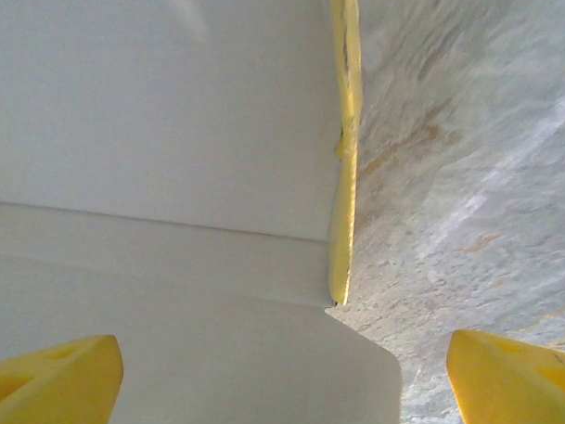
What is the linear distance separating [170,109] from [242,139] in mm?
30

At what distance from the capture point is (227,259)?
15.3 centimetres

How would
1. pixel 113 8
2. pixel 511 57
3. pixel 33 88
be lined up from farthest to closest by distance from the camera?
pixel 33 88 > pixel 113 8 > pixel 511 57

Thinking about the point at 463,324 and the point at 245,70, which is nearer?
the point at 245,70

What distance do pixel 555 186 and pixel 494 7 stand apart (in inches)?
2.35

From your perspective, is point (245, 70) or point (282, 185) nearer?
point (245, 70)

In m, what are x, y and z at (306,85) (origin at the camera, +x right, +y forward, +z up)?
(0.008, 0.118, 0.041)

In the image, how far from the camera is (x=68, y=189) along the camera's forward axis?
175 millimetres

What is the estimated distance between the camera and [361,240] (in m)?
0.148

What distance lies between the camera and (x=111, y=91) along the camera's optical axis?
13.8 centimetres

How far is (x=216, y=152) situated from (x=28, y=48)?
8.1 cm

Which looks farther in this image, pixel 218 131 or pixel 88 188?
pixel 88 188

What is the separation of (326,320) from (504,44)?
0.100 metres

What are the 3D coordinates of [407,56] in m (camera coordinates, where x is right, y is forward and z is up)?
(0.037, 0.106, 0.046)

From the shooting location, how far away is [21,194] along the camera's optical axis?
0.187 meters

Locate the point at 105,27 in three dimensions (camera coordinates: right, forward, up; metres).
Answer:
(-0.061, 0.124, 0.064)

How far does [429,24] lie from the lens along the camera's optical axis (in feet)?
0.330

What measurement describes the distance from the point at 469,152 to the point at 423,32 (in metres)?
0.041

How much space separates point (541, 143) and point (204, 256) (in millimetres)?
128

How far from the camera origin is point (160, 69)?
0.420 feet

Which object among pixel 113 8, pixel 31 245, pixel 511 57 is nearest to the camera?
pixel 511 57

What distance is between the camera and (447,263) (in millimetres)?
144

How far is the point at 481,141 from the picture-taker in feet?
0.375
